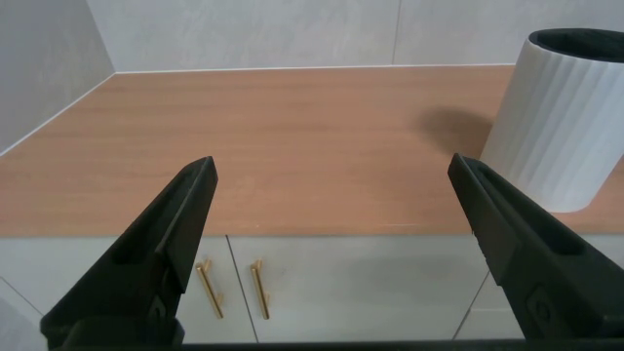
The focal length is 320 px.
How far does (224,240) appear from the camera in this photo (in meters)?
0.42

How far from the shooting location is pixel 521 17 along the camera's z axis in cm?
79.2

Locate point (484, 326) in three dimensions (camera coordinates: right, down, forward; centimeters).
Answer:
(34.6, 29.4, 61.6)

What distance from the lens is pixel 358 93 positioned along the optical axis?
0.73 m

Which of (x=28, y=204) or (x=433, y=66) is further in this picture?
(x=433, y=66)

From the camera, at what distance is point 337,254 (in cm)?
45.1

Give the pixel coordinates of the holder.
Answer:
(560, 116)

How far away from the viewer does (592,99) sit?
320mm

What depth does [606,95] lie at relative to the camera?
0.31m

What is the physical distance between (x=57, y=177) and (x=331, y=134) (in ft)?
1.53

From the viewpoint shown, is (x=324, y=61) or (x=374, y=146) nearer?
(x=374, y=146)

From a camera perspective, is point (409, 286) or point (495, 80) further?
point (495, 80)

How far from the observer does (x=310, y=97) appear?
722 mm

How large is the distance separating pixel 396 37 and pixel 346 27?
0.445 feet

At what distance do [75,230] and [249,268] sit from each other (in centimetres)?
23.9

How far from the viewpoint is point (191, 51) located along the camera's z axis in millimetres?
854

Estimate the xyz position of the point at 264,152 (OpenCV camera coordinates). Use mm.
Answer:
(-79, -45, 545)

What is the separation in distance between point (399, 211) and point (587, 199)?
239 mm
